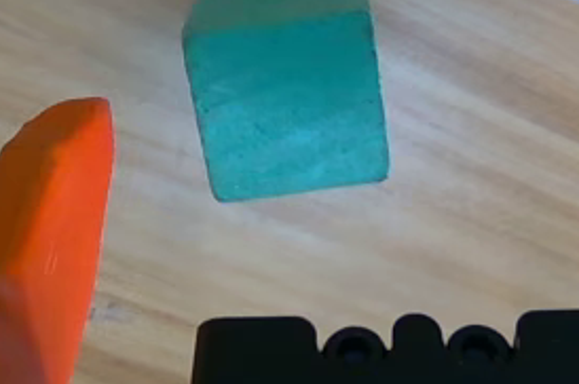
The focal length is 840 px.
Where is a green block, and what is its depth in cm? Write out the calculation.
Pixel: (279, 51)
Opposite edges: (192, 99), (377, 73)
Span in the image = sqrt((377 - 192)**2 + (99 - 73)**2) = 187 px
True span ~ 4.0 cm
Distance = focal length * true span / span in the image = 840 * 4.0 / 187 = 18.0 cm
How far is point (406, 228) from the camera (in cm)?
23.7
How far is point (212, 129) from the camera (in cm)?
18.0
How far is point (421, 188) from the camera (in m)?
0.232
